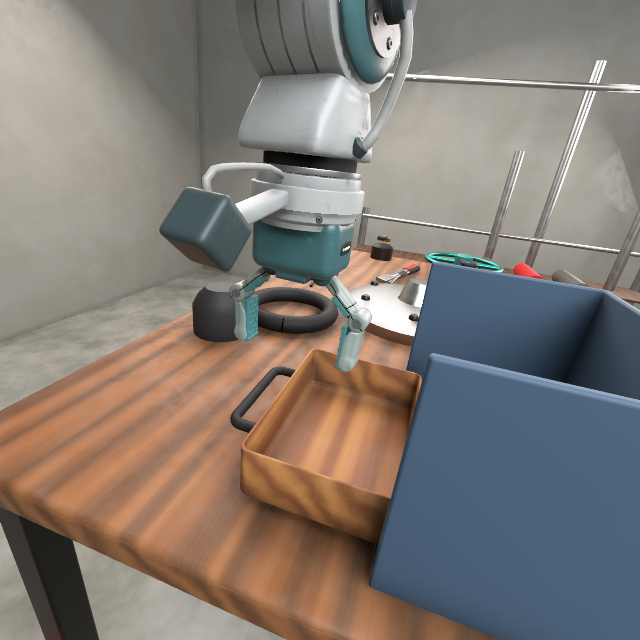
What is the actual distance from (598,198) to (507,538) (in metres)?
3.155

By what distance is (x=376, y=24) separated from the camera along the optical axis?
6.13 inches

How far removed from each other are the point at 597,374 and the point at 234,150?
11.266 ft

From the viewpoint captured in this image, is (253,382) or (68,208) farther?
(68,208)

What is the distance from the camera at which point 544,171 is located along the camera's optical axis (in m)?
2.550

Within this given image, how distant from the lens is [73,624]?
0.547 meters

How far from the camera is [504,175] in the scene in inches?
103.62

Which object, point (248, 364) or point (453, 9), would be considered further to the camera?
point (453, 9)

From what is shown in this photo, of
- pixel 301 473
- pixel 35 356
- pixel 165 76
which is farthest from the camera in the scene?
pixel 165 76

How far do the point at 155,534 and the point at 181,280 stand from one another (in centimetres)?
330.2

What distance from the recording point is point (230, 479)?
0.366 m

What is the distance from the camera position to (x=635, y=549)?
0.201 m

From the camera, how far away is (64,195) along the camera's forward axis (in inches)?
85.27

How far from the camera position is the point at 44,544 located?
1.522 feet

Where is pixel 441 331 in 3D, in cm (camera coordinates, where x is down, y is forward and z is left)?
(1.6, 46.7, -16.5)

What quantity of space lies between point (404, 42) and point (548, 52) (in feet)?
10.221

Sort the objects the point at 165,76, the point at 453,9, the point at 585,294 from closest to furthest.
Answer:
the point at 585,294 < the point at 453,9 < the point at 165,76

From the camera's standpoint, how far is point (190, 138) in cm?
312.9

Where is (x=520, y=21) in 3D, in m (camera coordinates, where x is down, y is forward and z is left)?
(-2.002, 2.303, -1.345)

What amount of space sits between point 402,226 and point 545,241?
1106 millimetres

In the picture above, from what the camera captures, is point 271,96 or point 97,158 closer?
point 271,96

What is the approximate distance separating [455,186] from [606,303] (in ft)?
8.881

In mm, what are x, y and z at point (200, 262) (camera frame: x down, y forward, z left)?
(-25, 147, 51)
